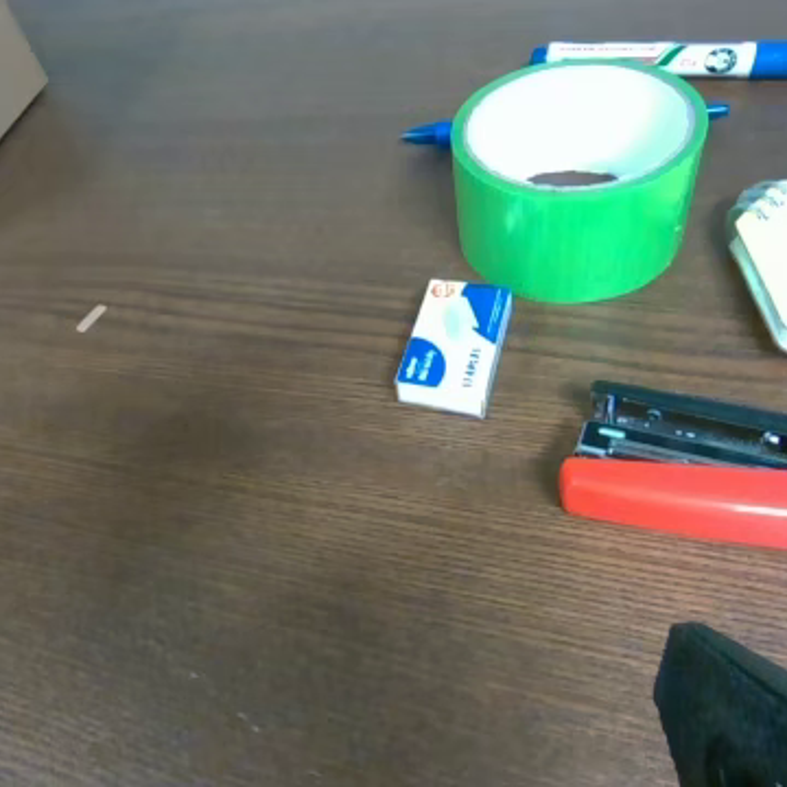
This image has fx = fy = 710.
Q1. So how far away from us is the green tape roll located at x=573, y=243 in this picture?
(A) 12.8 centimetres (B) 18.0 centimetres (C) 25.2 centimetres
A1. C

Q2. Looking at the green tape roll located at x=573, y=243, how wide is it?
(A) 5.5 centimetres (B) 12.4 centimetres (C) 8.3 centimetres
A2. C

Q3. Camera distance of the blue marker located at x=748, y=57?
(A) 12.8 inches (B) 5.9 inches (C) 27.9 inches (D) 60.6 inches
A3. A

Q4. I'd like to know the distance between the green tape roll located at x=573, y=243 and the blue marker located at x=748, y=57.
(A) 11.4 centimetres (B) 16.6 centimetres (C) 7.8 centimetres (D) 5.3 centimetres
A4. B

